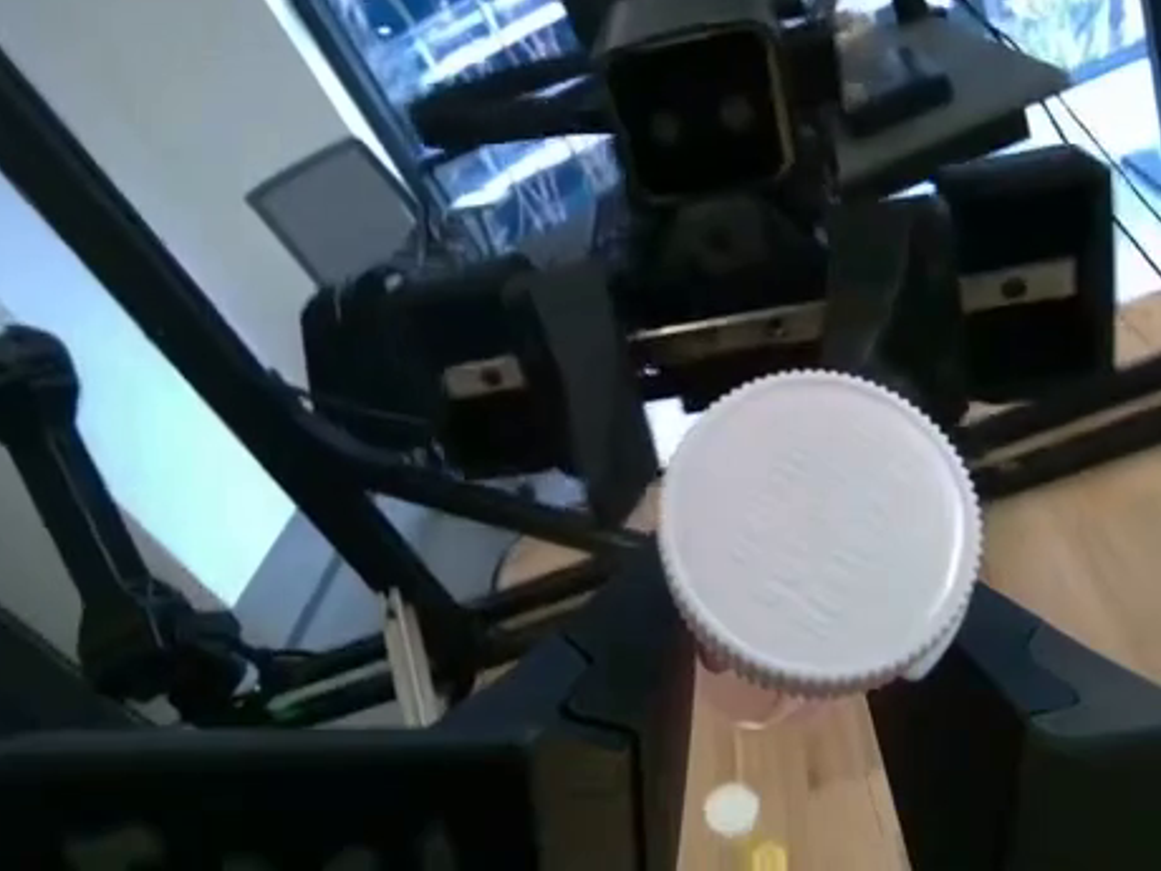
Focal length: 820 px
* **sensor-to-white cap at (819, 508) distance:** 6.9 centimeters
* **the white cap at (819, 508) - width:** 2.7 centimeters
